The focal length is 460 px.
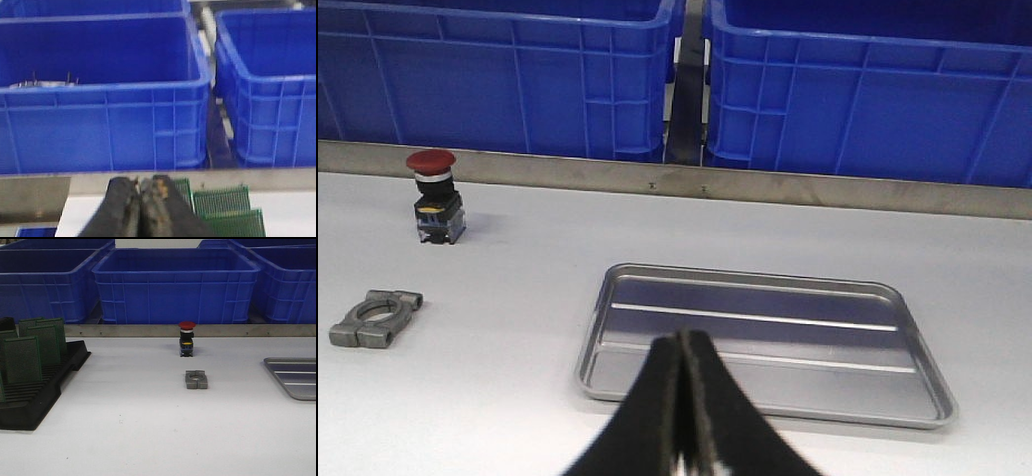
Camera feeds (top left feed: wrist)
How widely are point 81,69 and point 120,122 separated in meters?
0.30

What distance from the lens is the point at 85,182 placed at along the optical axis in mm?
651

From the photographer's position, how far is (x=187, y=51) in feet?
2.63

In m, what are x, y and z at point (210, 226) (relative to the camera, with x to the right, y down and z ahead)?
(0.051, 0.105, 0.452)

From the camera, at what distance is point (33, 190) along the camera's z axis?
2.147 ft

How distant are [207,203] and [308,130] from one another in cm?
22.3

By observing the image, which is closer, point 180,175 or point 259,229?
point 259,229

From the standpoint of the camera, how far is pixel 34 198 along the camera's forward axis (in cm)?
66.1

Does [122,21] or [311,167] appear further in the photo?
[122,21]

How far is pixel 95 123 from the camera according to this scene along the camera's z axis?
614mm

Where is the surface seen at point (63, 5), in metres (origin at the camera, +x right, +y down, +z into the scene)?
(-0.219, -0.264, 1.046)

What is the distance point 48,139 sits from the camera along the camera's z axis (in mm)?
625

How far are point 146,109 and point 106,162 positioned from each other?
0.10 m

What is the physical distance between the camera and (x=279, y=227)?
593mm

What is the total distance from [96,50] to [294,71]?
1.240 feet

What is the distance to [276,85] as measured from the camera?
592mm

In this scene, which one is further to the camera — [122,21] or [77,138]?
[122,21]

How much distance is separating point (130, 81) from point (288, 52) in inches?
11.92

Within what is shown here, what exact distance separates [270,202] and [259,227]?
193 mm

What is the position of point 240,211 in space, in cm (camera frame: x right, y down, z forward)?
(8.0, 9.1, 45.4)

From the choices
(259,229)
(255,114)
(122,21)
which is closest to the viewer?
(259,229)

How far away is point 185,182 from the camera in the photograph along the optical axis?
52.1 cm

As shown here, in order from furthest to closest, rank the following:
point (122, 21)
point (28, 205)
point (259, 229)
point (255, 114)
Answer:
point (122, 21), point (28, 205), point (255, 114), point (259, 229)
